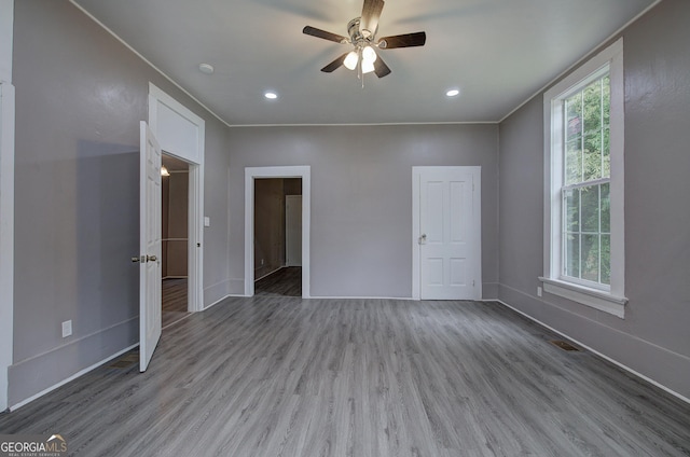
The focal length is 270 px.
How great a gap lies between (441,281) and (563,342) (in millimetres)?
1708

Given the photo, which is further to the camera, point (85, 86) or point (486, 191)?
point (486, 191)

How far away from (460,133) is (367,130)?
1473 millimetres

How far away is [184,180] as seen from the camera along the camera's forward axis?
6348 millimetres

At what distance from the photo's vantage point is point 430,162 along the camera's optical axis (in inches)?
169

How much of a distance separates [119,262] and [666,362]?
443 cm

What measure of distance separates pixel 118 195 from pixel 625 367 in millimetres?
4595

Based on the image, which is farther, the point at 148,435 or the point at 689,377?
the point at 689,377

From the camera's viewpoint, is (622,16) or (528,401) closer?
(528,401)

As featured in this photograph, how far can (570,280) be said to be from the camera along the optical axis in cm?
294

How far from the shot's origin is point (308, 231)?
4.38 metres

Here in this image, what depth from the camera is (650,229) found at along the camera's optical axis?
2.08m

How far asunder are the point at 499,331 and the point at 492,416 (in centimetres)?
159

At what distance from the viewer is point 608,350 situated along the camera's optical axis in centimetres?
239

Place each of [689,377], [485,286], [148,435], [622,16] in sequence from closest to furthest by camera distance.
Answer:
[148,435]
[689,377]
[622,16]
[485,286]

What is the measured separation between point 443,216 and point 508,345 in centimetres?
209

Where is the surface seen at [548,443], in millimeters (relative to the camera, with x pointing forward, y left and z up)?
(1456, -1088, -1151)

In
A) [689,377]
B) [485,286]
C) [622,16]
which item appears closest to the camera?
[689,377]

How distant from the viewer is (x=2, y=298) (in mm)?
1656

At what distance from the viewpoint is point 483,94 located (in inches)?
133

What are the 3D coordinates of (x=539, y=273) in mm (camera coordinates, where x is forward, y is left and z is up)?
(3326, -2380, -547)

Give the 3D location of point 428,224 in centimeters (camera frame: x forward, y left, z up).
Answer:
(428, -131, 6)

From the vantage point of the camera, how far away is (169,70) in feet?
9.58
